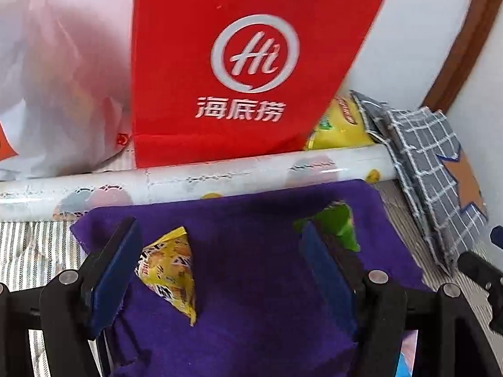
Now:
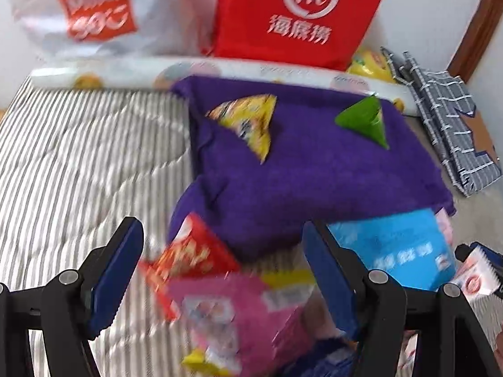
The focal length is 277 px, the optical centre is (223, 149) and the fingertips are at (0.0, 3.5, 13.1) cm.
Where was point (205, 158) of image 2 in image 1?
[120, 332]
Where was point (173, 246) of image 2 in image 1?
out of view
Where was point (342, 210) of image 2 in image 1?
[303, 375]
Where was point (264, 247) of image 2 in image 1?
out of view
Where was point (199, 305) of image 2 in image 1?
out of view
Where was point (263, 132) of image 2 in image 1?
[186, 297]
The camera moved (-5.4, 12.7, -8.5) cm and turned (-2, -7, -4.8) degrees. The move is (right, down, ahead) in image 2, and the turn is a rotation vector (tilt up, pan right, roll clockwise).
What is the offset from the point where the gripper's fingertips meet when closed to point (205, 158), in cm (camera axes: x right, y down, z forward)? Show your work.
Match in image 1: (120, 332)
Lens distortion: too large to triangulate
Depth ≈ 27.9 cm
Right of the camera = (x − centre x) × depth ÷ focal length = (205 − 223) × 27.9 ÷ 277 = -1.8 cm
Down from the camera = (y − centre y) × depth ÷ focal length = (158 − 149) × 27.9 ÷ 277 = 0.9 cm
Offset = (right, down, depth) − fingertips = (-1.8, 0.9, 27.9) − (0.0, 3.5, 13.1) = (-1.8, -2.6, 14.8) cm
Would the fingertips close on that exact spot? no
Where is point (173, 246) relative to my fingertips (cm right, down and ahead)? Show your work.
Match in image 1: out of view, so can't triangulate
Depth ≈ 18.8 cm
Right of the camera ≈ -3.5 cm
Down from the camera ≈ 7.0 cm
Offset = (right, down, depth) − fingertips = (-3.5, 7.0, 18.8) − (0.0, 3.5, 13.1) = (-3.5, 3.5, 5.7) cm
Would the fingertips close on that exact spot? no
